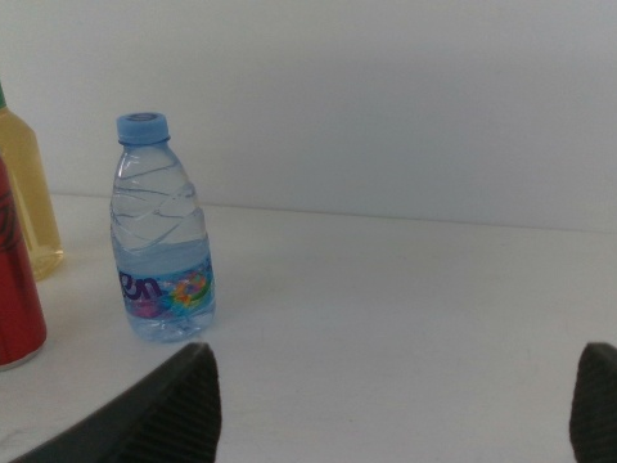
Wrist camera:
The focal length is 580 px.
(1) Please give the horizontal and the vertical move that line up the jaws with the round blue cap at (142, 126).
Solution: left by 0.154 m and up by 0.006 m
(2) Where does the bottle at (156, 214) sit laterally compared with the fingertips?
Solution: left by 0.150 m
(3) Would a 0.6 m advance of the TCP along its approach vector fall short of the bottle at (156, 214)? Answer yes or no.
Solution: no
